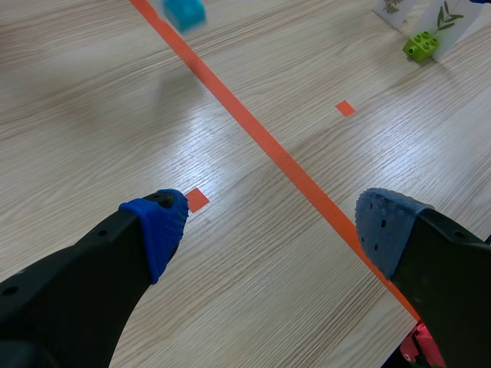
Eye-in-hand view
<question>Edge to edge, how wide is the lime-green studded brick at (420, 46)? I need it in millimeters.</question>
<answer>37</answer>
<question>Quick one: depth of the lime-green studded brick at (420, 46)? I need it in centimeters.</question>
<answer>40.0</answer>
